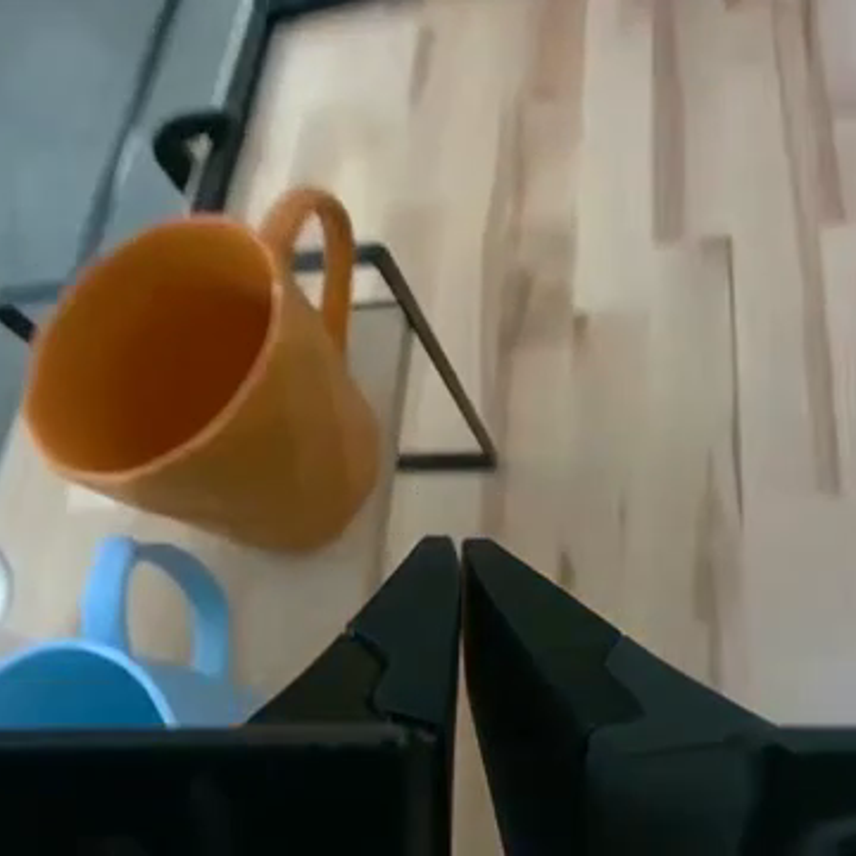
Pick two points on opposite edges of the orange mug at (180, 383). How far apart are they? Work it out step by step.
Real size: about 9.6 cm
Endpoints: (25, 402), (346, 364)
Size in pixels = sqrt((346 - 25)^2 + (402 - 364)^2) = 323 px
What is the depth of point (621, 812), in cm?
5.1
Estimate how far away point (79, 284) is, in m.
0.238
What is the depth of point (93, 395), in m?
0.241
